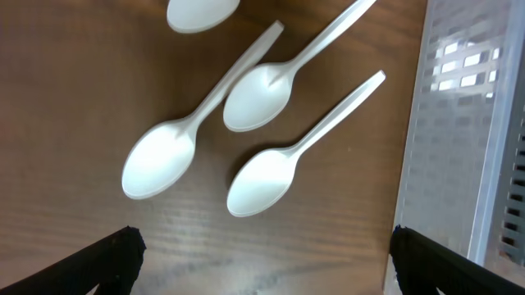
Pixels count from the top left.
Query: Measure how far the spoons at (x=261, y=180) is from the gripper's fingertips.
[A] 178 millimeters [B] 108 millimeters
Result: B
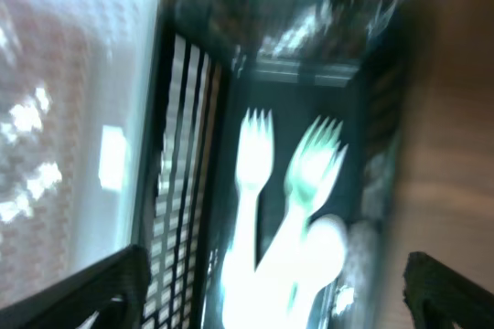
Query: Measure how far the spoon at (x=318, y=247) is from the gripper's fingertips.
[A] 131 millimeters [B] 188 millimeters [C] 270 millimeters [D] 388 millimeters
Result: A
